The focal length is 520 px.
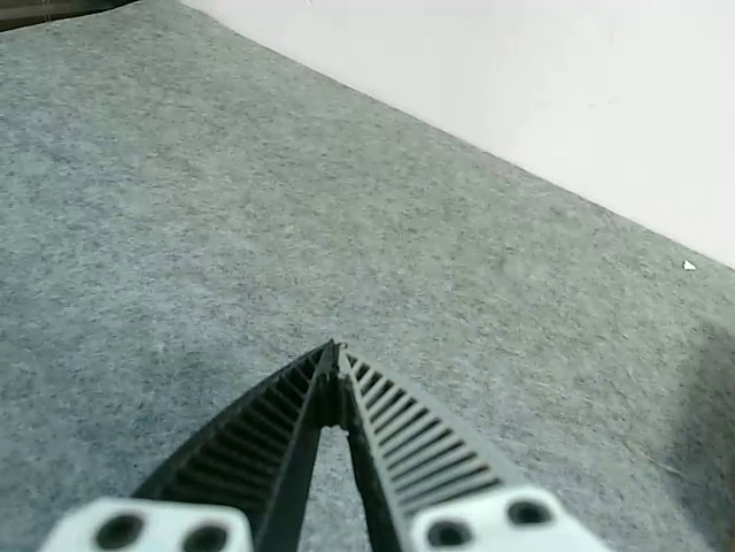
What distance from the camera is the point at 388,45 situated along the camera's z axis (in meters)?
0.450

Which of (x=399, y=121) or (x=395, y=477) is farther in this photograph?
(x=399, y=121)

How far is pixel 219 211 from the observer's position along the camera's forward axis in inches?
12.03

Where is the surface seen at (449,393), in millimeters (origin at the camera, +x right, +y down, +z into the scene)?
(40, 57, 251)

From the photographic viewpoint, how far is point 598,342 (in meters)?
0.306

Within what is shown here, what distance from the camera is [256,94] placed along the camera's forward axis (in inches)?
16.59

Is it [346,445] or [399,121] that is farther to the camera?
[399,121]

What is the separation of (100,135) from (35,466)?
220 mm

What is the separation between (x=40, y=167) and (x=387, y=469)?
293 millimetres

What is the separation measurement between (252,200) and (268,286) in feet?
0.243

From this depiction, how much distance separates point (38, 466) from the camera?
7.20 inches

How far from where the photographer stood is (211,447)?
93 mm

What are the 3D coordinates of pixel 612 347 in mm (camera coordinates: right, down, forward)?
(144, 42, 305)

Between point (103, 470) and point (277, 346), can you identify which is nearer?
point (103, 470)

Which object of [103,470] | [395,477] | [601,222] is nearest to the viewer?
[395,477]

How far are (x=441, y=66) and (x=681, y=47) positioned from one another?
0.175 meters

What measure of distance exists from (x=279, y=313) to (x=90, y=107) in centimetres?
21.1

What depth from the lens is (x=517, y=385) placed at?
265 millimetres

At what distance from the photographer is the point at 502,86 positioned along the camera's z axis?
1.392ft

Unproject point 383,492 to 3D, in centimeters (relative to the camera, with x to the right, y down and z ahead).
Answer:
(0.3, 3.6, 8.6)

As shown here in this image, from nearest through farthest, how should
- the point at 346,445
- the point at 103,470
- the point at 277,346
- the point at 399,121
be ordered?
the point at 103,470
the point at 346,445
the point at 277,346
the point at 399,121

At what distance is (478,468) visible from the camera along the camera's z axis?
0.289ft

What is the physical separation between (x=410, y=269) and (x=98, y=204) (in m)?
0.178
